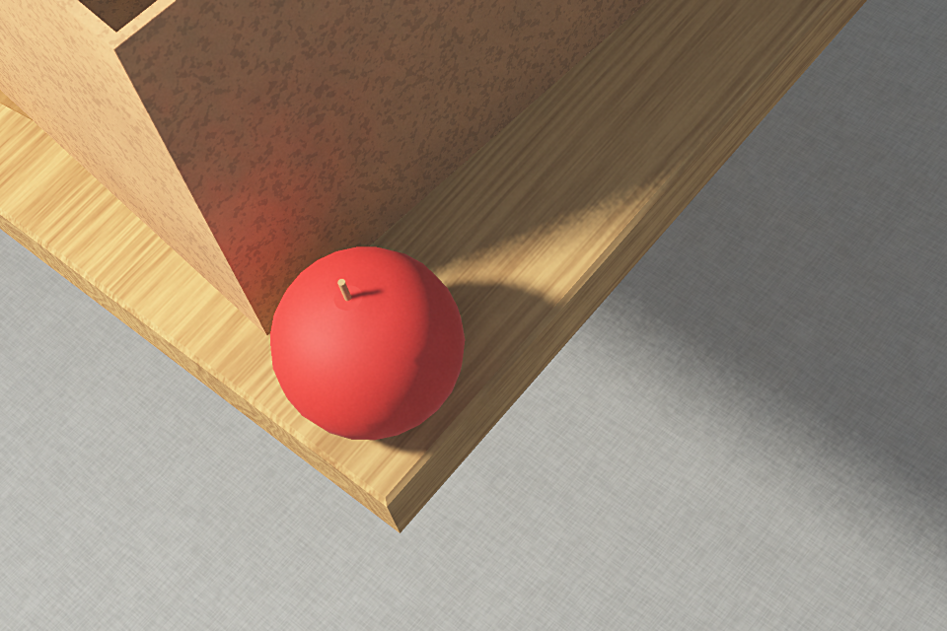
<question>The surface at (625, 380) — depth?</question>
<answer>1.31m</answer>
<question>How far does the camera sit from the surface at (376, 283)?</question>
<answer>0.54m</answer>
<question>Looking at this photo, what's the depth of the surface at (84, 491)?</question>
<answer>1.34m</answer>
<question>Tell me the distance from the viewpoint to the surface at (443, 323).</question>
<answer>0.54m</answer>
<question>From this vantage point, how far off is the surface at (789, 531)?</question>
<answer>1.23m</answer>
